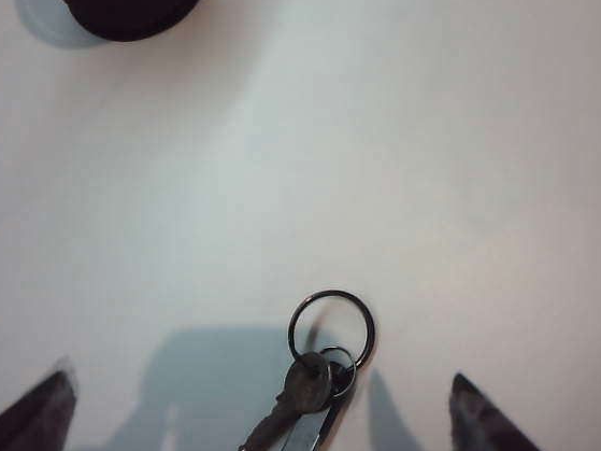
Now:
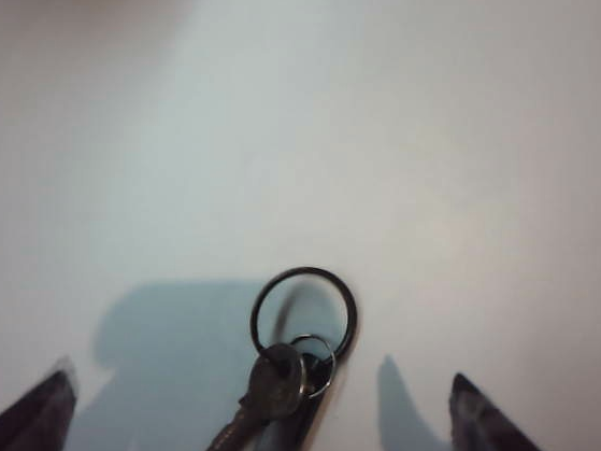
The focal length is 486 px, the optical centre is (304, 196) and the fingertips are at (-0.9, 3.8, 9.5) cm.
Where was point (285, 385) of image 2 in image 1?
[314, 386]
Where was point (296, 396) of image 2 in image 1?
[322, 396]
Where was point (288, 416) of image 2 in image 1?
[316, 410]
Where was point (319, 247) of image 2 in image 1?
[347, 271]
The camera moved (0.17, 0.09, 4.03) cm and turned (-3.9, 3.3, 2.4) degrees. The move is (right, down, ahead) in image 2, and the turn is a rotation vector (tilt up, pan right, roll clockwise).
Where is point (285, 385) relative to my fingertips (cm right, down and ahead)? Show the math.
In image 1: (314, 386)
Lens distortion: small
Corrected for the turn = (314, 386) rotated by (3.9, -3.3, -2.4) degrees = (293, 349)
Parallax in y = 349 - 385 = -36 px
Pixels from centre = 349 - 196 = 153 px
Depth = (focal length × move down - pixels from centre × move ahead) / parallax = (486 × 0.09 - 153 × 4.03) / (-36) = (43.74 - 616.59) / (-36) = -572.85 / (-36) = 15.9 cm
Right of the camera = (x - centre x) × depth / focal length = (285 - 304) × 15.9 / 486 = -0.6 cm
Down from the camera = (y - centre y) × depth / focal length = (385 - 196) × 15.9 / 486 = 6.2 cm
From the fingertips = (right, down, depth) - fingertips = (-0.6, 6.2, 15.9) - (-0.9, 3.8, 9.5) = (0.3, 2.4, 6.4) cm
Between the fingers? no
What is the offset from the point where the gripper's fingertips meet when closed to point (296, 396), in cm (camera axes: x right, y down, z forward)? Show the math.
In image 1: (322, 396)
Lens distortion: small
Corrected for the turn = (322, 396) rotated by (3.9, -3.3, -2.4) degrees = (301, 358)
Parallax in y = 358 - 396 = -38 px
Pixels from centre = 358 - 196 = 162 px
Depth = (focal length × move down - pixels from centre × move ahead) / parallax = (486 × 0.09 - 162 × 4.03) / (-38) = (43.74 - 652.86) / (-38) = -609.12 / (-38) = 16.0 cm
Right of the camera = (x - centre x) × depth / focal length = (296 - 304) × 16.0 / 486 = -0.3 cm
Down from the camera = (y - centre y) × depth / focal length = (396 - 196) × 16.0 / 486 = 6.6 cm
From the fingertips = (right, down, depth) - fingertips = (-0.3, 6.6, 16.0) - (-0.9, 3.8, 9.5) = (0.6, 2.8, 6.5) cm
Between the fingers? no
